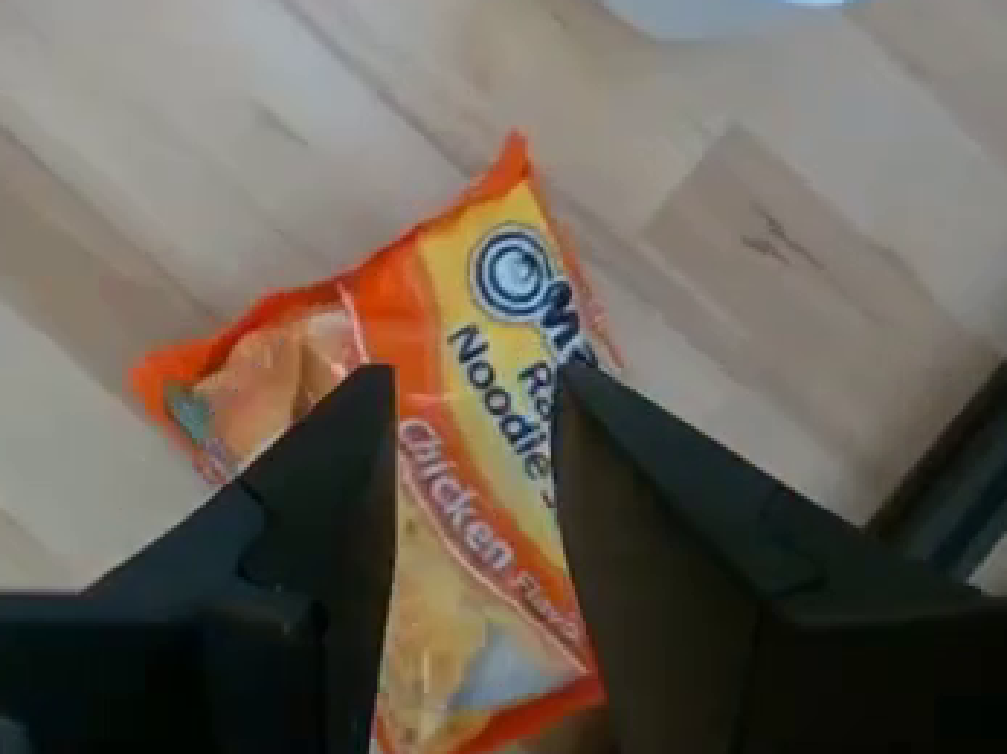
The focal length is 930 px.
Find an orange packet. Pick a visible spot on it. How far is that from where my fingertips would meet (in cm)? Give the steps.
Where the fingertips would meet: at (478, 404), depth ≈ 10.9 cm
Orange packet: at (465, 308), depth ≈ 21.8 cm
Forward = object depth - fingertip depth = 21.8 - 10.9 = 10.9 cm
Right of the fingertips ≈ 0.8 cm
Down from the fingertips ≈ -0.4 cm
Straight-line distance = √(forward² + right² + down²) = √(10.9² + 0.8² + (-0.4)²) = 10.9 cm
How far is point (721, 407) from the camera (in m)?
0.252
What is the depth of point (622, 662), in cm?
8.1
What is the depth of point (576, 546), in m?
0.094
